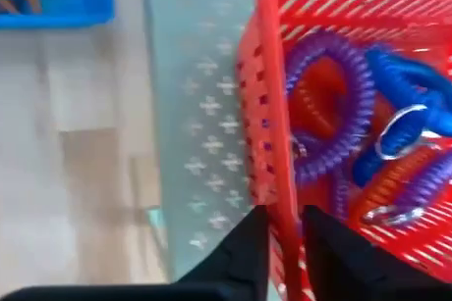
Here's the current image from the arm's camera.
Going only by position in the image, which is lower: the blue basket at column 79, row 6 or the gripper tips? the gripper tips
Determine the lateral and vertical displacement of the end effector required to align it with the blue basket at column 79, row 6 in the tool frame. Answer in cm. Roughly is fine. left by 13; up by 8
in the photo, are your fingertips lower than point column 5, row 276 no
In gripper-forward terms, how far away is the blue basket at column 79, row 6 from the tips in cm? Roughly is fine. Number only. 14
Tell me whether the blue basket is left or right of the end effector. left
